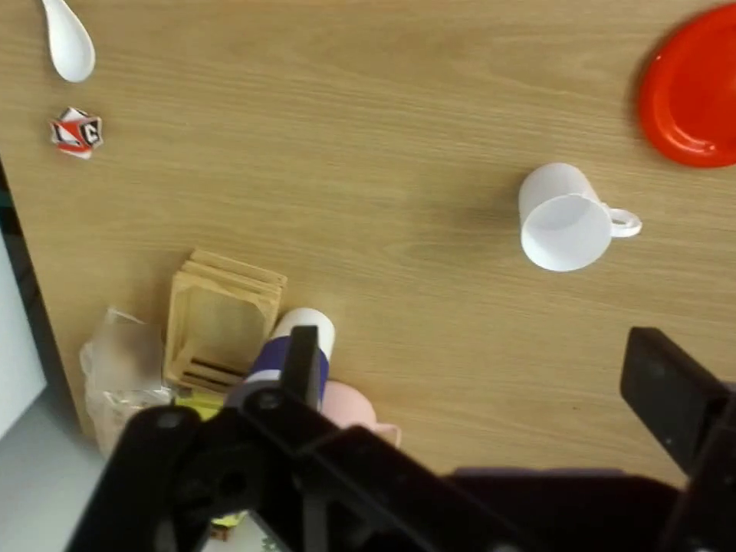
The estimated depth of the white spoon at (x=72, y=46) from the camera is 54 centimetres.
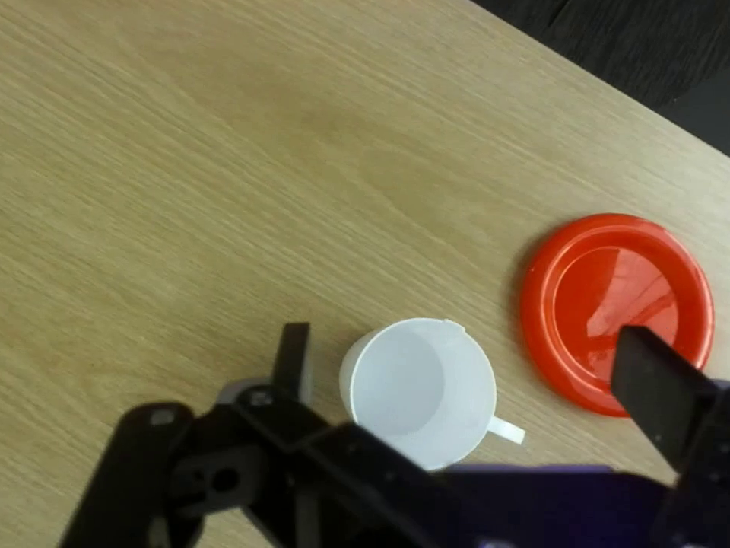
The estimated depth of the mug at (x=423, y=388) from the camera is 27 centimetres.
